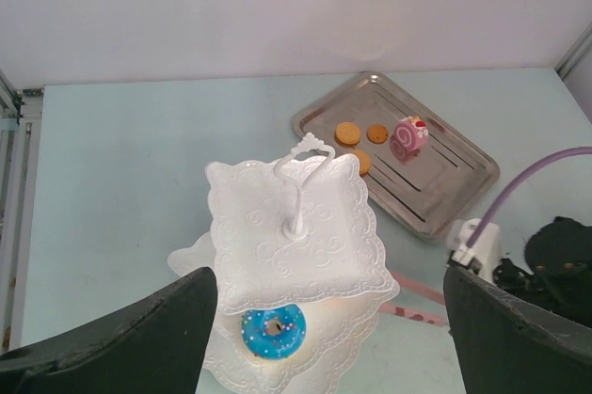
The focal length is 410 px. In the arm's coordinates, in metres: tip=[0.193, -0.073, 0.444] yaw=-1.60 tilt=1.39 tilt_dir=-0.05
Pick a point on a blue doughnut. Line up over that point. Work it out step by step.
Blue doughnut: at (272, 326)
Where the gripper would land: (283, 385)
Gap right in the image ~ -0.016 m
Gap up in the image ~ 0.058 m
Image right, in the arm's axes = (cos(yaw), sin(yaw)) = (cos(-1.60), sin(-1.60)) = (-0.029, -1.000)
Image up, in the arm's axes = (-sin(yaw), cos(yaw)) = (1.000, -0.029)
Move = gap right * image right + gap up * image up = -0.016 * (-0.029, -1.000) + 0.058 * (1.000, -0.029) = (0.058, 0.014) m
Goal = tip + move = (0.193, -0.073) + (0.058, 0.014) = (0.251, -0.059) m
Distance to move = sqrt(0.058**2 + 0.014**2) = 0.060 m
Lined up before the move (within 0.02 m)? 0.060 >= 0.02, so no
